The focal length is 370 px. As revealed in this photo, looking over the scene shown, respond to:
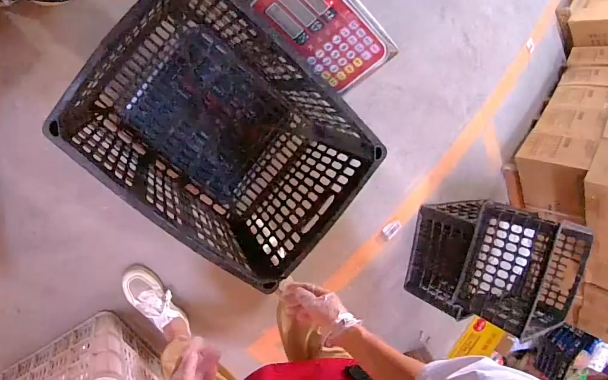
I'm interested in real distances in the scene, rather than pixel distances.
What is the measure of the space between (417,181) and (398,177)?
10.3 centimetres

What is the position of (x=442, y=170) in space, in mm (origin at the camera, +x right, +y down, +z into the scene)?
(548, -67, 1369)

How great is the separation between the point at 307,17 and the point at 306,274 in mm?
832

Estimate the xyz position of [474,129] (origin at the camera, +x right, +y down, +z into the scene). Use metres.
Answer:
(0.735, -0.240, 1.431)

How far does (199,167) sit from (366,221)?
2.043 feet

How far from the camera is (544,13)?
5.965 feet

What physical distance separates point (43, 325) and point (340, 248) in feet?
3.120

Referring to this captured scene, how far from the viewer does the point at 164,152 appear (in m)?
0.777

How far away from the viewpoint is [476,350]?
1624mm

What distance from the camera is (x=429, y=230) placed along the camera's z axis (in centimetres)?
129.5

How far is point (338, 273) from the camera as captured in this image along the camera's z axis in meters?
1.216

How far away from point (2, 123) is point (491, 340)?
215.6 cm

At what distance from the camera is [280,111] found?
853mm

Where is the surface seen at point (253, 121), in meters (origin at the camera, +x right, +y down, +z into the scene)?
(-0.117, -0.159, 0.835)

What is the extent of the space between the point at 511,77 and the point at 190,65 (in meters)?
1.560

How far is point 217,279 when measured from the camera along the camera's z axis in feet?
3.234

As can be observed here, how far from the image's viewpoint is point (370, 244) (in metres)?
1.252

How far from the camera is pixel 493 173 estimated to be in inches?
61.88
